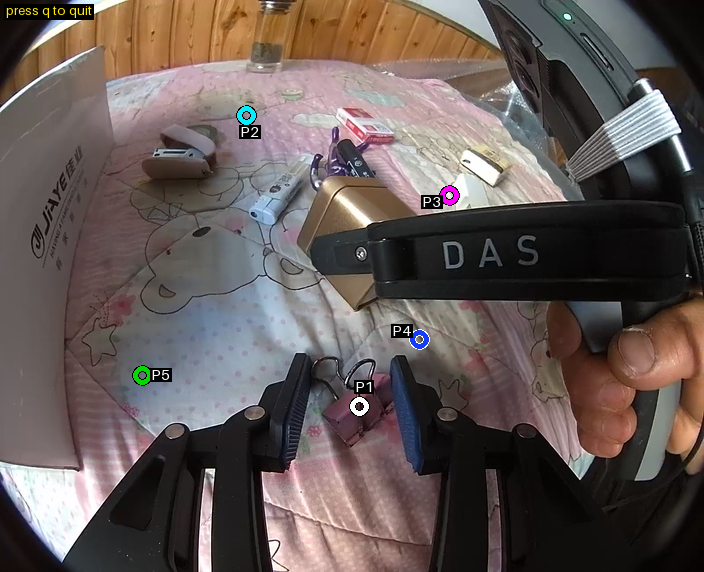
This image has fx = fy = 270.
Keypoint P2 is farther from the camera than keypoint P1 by 0.127 metres.
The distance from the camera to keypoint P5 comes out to 0.097 metres.
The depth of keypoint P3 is 0.238 metres.
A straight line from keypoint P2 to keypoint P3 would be 0.233 metres long.
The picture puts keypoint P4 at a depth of 0.146 metres.
